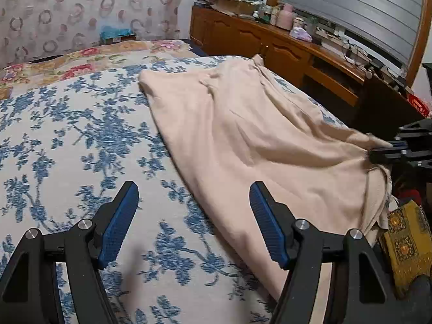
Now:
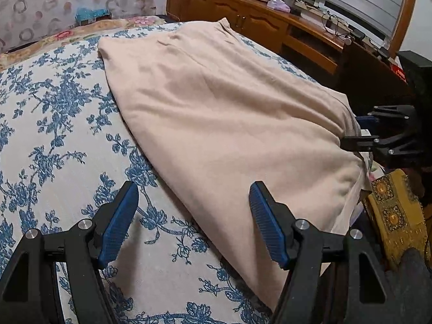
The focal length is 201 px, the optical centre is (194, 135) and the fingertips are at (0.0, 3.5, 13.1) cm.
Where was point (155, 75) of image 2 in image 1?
[200, 118]
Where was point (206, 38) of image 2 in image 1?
[242, 78]
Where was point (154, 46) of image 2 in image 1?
[195, 85]
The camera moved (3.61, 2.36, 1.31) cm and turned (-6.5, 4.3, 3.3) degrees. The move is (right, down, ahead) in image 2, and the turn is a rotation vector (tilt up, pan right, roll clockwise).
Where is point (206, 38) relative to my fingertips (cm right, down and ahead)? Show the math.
Same point in image 1: (242, 78)
Lens distortion: too large to triangulate
Depth by eye ~ 28.4 cm
Right of the camera ~ 1.9 cm
Down from the camera ~ -14.9 cm
From the fingertips = (right, down, depth) - fingertips = (1.9, -14.9, 28.4) - (0.0, 3.5, 13.1) = (1.9, -18.4, 15.3) cm
Between the fingers? no
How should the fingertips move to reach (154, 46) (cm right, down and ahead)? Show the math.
Same point in image 1: (195, 85)
Lens distortion: too large to triangulate
Depth by eye ~ 27.4 cm
Right of the camera ~ -5.9 cm
Down from the camera ~ -13.1 cm
From the fingertips = (right, down, depth) - fingertips = (-5.9, -13.1, 27.4) - (0.0, 3.5, 13.1) = (-5.9, -16.6, 14.3) cm
Between the fingers? no
